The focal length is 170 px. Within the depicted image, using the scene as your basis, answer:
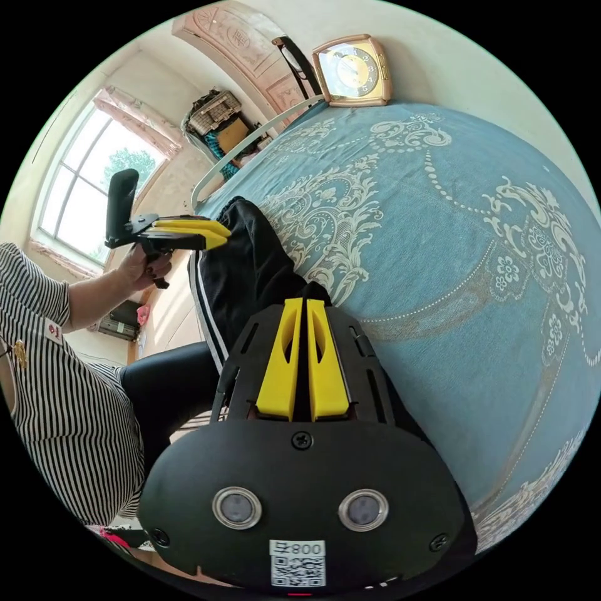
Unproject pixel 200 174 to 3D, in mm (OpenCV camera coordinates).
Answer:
(-1559, -2005, 1992)

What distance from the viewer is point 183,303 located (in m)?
1.717

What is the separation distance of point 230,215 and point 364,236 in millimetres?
318

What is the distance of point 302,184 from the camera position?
0.366 m

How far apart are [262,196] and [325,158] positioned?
0.671 feet

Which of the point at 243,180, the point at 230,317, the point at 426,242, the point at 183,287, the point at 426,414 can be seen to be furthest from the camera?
the point at 183,287

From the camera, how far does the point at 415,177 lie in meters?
0.227

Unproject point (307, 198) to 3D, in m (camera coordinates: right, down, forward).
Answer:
(0.012, -0.228, 0.337)

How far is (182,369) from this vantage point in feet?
0.968

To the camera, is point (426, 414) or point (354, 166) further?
point (354, 166)

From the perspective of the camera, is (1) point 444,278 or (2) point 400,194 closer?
(1) point 444,278

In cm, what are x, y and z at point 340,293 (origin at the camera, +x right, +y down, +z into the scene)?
(5.3, -1.4, 23.1)

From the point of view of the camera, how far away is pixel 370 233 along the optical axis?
9.43 inches

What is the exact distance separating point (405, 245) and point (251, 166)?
2.325 ft

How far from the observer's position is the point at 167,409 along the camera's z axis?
0.260 meters

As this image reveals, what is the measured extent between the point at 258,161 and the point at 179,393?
0.835 meters

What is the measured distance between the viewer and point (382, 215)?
0.239 m

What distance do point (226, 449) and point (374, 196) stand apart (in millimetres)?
352

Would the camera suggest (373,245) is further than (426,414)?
Yes

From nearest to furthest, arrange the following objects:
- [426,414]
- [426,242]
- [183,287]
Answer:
[426,414] → [426,242] → [183,287]

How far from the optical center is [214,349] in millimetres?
274

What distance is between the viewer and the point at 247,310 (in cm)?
27.3

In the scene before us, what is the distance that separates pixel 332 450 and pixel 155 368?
1.354ft
